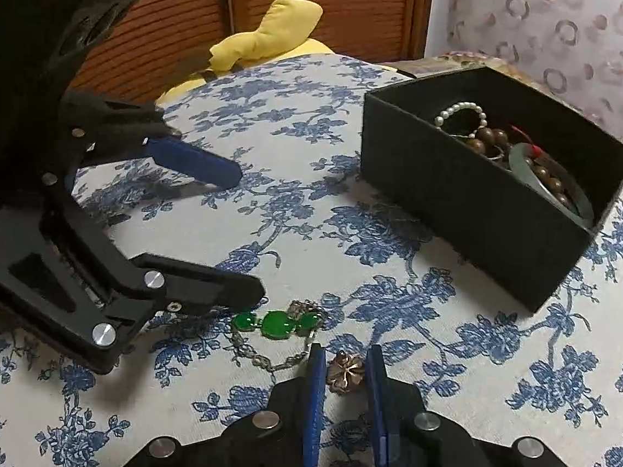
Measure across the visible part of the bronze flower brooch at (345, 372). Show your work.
Real span ≈ 1.7 cm
Edge pixels: (342, 394), (349, 352)
Span in pixels = √((349 − 342)² + (394 − 352)²) = 43 px
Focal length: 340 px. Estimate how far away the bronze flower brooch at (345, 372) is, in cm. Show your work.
Distance from the camera = focal length × real span ÷ span in pixels = 340 × 1.7 ÷ 43 = 13.4 cm
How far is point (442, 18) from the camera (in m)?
1.668
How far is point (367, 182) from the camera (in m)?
0.196
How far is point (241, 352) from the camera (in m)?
0.132
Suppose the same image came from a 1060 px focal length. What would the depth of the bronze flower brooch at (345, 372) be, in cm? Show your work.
Distance from the camera = focal length × real span ÷ span in pixels = 1060 × 1.7 ÷ 43 = 41.9 cm
